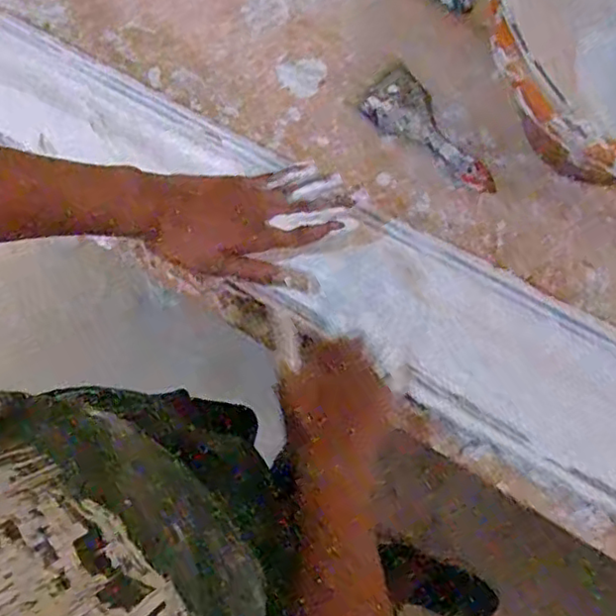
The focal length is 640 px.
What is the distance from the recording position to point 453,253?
548 millimetres

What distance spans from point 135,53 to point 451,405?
0.457m

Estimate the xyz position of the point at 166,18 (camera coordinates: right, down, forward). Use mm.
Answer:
(-143, -293, 650)

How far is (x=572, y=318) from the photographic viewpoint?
52.9cm

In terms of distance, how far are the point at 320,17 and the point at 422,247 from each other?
26.6cm

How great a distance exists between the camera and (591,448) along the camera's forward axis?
501 millimetres

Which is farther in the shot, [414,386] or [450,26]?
[450,26]

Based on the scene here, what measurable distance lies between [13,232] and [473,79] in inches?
16.64

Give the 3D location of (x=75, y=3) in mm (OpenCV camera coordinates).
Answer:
(-233, -306, 644)

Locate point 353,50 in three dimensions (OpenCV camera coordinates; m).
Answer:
(0.044, -0.251, 0.624)

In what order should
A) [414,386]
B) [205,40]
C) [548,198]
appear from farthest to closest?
[205,40], [548,198], [414,386]

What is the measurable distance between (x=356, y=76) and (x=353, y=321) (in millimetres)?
250

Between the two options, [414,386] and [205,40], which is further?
[205,40]

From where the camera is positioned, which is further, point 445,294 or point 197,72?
point 197,72

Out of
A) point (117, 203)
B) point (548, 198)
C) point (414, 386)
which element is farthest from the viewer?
point (548, 198)

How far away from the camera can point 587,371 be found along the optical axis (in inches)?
20.22

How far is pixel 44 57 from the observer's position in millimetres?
612

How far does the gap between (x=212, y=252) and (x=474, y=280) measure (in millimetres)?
222

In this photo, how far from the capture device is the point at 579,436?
1.654 ft

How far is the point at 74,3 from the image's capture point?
2.115 ft

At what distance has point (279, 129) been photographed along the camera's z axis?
2.048 feet

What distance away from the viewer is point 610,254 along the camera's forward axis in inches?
22.51

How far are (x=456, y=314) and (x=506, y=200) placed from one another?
132mm
